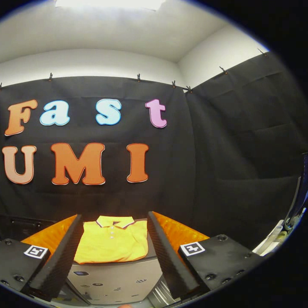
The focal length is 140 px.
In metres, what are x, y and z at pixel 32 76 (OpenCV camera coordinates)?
(-1.669, -1.437, 1.184)

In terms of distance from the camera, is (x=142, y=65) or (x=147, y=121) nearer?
(x=147, y=121)

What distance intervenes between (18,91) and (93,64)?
1.48m

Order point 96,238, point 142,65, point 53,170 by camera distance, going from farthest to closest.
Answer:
point 142,65 > point 53,170 > point 96,238

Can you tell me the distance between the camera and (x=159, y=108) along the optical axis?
1.26 meters

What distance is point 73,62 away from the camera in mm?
1550

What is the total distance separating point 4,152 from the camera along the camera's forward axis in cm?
59.7

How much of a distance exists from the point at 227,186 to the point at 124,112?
112.0cm

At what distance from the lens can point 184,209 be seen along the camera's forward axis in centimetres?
120.5

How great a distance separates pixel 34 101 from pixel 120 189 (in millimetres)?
1118

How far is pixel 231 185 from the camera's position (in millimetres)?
1021

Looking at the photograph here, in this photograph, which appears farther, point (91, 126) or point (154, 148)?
point (154, 148)

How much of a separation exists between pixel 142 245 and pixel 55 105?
1197 mm

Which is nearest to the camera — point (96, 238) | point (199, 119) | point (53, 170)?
point (96, 238)

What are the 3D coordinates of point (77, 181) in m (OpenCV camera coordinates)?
(-0.504, 0.218, 0.822)

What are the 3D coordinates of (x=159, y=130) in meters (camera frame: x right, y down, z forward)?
(0.049, -0.229, 1.205)

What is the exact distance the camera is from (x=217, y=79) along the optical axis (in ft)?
3.78

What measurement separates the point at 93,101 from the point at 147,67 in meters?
1.97

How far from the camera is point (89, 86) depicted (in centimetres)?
102.6

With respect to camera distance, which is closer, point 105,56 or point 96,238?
point 96,238

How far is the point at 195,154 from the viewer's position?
1.33m

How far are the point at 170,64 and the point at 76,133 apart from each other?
9.579 ft

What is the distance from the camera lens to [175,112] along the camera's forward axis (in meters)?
1.35
